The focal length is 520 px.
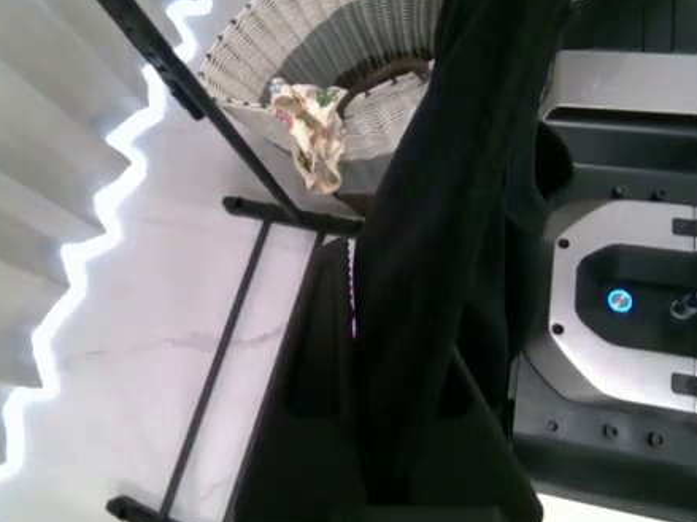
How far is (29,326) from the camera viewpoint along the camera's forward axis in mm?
1227

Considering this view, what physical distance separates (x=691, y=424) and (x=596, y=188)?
0.175m

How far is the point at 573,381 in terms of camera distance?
1.115 ft

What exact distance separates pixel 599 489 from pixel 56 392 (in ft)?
3.962

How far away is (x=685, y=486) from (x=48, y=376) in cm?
126.9

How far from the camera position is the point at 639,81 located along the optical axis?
402 mm

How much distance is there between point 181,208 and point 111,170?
0.257 meters

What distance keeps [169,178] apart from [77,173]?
0.231m

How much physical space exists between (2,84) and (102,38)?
0.956 ft

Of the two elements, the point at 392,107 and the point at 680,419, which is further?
the point at 392,107

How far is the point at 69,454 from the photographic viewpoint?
1110mm

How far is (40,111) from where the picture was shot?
44.41 inches

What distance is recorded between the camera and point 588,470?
32.5cm

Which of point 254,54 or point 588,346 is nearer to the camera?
point 588,346

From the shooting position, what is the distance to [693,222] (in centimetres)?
36.5

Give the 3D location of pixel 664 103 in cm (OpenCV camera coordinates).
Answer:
(22.9, -11.4, 39.2)

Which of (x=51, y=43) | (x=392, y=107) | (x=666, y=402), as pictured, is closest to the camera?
(x=666, y=402)

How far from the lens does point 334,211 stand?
118.3 cm

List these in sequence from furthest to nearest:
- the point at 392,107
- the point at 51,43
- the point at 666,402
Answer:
the point at 51,43, the point at 392,107, the point at 666,402

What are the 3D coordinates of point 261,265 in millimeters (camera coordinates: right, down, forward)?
(-202, 11, 1182)

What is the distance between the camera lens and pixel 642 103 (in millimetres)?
394

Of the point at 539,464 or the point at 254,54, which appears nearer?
the point at 539,464

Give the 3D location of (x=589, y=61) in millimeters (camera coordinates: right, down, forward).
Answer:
(185, -154, 413)
